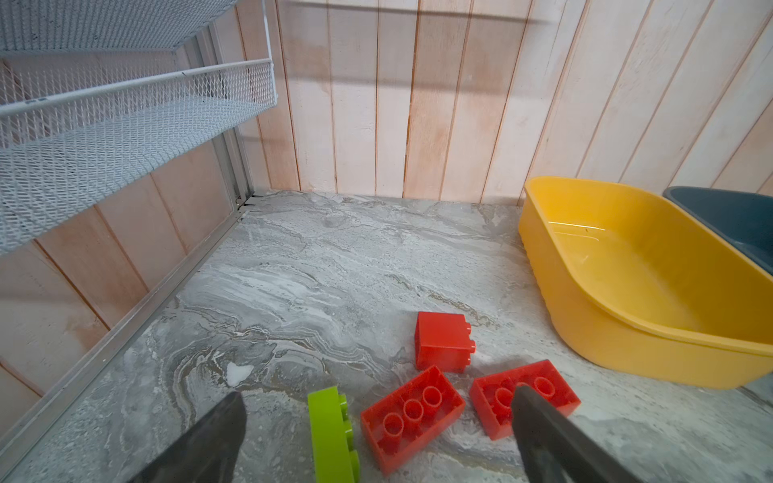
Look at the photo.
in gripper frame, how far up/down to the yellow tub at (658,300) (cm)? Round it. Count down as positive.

9

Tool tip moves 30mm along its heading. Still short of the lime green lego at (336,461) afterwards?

no

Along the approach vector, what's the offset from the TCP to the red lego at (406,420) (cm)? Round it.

5

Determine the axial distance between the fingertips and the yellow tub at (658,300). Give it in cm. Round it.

17

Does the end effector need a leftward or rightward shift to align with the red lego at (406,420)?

right

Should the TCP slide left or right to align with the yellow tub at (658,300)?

right

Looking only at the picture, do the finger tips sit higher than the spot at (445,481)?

yes

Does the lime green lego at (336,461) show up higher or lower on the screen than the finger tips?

lower

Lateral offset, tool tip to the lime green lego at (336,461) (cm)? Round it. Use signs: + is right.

-2

